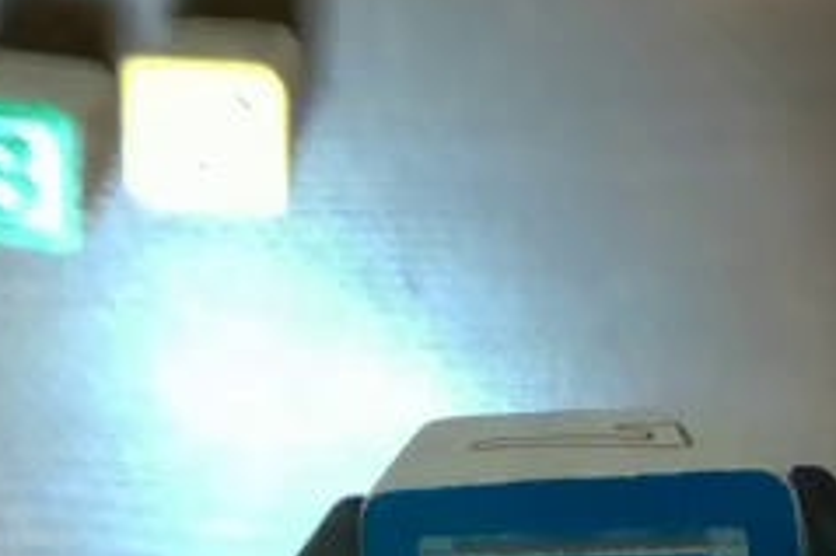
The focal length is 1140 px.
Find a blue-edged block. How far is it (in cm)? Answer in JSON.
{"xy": [582, 540], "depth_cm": 7.8}
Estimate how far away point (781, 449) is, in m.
0.301
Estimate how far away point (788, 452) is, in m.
0.301
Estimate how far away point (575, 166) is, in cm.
26.6
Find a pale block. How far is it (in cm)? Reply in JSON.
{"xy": [208, 85], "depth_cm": 22.0}
